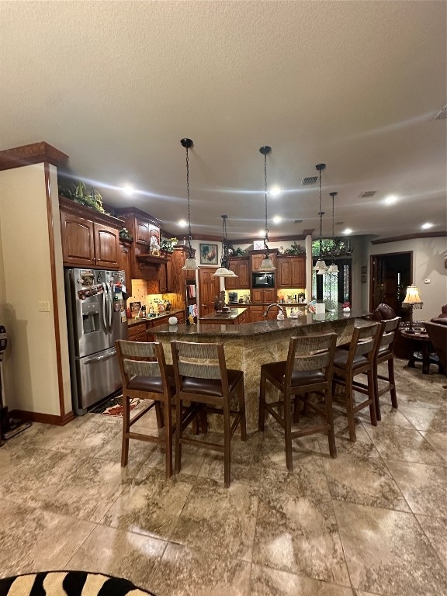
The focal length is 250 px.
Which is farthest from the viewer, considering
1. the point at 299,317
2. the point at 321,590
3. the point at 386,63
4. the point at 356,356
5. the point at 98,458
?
the point at 299,317

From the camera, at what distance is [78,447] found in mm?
2379

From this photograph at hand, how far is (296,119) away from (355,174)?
5.39ft

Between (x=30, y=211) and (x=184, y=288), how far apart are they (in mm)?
3598

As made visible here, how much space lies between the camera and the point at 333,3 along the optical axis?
4.33 feet

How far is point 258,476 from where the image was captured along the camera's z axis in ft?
6.30

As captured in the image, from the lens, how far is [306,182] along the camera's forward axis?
360 cm

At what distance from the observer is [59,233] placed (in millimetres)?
2768

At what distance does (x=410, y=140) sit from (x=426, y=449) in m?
3.06

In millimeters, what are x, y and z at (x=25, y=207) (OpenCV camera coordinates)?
(-2161, -989, 2689)

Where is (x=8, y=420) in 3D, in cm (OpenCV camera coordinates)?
(-237, 134, 270)

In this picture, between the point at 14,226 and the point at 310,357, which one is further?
the point at 14,226

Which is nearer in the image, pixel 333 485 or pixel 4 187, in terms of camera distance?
pixel 333 485

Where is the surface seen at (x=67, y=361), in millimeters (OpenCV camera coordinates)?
(-1819, 736, 2859)

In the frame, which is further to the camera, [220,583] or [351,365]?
[351,365]

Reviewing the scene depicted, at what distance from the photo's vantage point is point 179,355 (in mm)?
1891

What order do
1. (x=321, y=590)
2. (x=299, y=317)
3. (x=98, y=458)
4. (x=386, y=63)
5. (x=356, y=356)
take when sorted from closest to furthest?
(x=321, y=590) < (x=386, y=63) < (x=98, y=458) < (x=356, y=356) < (x=299, y=317)

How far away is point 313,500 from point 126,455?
151cm

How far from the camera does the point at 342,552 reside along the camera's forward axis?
4.52 feet

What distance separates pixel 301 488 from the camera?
1.80m

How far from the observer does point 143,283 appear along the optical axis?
5.32 m

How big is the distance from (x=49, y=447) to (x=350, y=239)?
937 cm

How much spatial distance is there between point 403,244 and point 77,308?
901 cm
